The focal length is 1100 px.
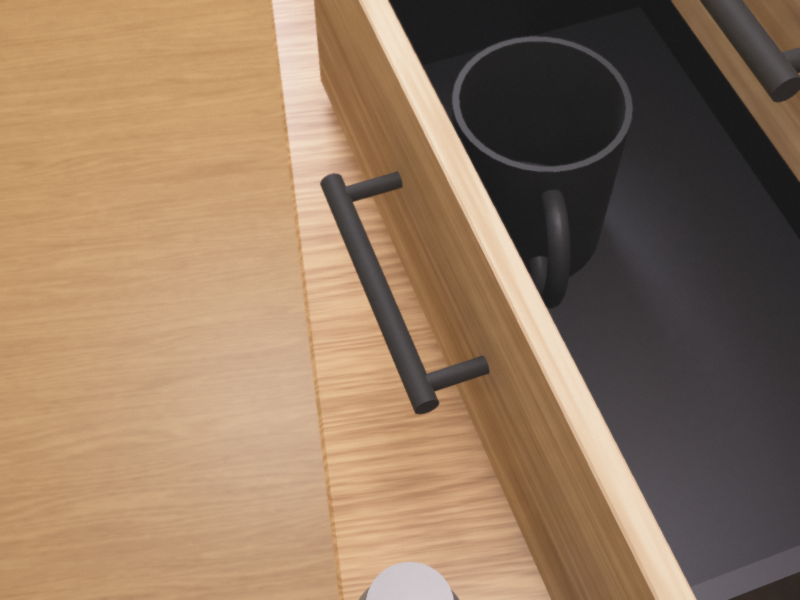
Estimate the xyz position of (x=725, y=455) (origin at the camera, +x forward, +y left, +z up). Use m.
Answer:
(0.503, -0.149, -0.071)

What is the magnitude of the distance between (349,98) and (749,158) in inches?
8.57

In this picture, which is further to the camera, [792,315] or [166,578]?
[166,578]

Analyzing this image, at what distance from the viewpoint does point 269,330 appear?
153.8cm

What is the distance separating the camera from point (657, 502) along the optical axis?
491 millimetres

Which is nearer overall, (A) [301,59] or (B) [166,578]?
(A) [301,59]

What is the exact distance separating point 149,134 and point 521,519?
4.511ft

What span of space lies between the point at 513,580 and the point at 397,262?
0.177 meters

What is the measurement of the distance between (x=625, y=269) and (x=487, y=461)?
0.410 ft

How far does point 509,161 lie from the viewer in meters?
0.476

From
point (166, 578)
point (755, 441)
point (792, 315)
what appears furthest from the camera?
point (166, 578)

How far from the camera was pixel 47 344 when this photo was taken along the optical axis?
152.5cm

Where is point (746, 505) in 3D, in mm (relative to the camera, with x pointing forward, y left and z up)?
(490, -155, -92)

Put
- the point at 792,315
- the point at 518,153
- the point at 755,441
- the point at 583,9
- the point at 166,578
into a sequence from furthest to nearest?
the point at 166,578, the point at 583,9, the point at 518,153, the point at 792,315, the point at 755,441

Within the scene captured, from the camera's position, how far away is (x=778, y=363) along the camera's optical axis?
0.528 m

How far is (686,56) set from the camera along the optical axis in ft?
2.041

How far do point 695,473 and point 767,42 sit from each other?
0.220 m

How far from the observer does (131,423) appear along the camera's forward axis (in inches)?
57.53

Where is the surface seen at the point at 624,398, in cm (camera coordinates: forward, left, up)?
(51.8, -10.6, -4.7)

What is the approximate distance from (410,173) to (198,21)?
148.0 centimetres

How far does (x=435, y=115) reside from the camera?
44.2 cm

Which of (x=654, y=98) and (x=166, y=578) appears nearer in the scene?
(x=654, y=98)

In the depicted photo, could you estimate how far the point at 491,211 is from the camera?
41.7 centimetres
